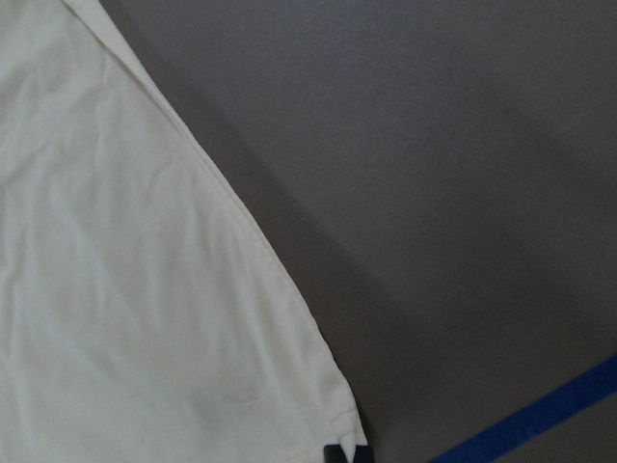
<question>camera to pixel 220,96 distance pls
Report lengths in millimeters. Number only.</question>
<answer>209</answer>
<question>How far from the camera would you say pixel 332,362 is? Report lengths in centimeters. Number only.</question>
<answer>17.8</answer>
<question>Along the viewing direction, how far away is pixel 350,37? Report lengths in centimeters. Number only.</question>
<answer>19.5</answer>
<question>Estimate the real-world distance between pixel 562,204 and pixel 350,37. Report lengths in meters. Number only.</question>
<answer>0.111</answer>
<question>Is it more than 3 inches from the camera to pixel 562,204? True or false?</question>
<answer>True</answer>
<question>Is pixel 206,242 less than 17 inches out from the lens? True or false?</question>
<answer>True</answer>
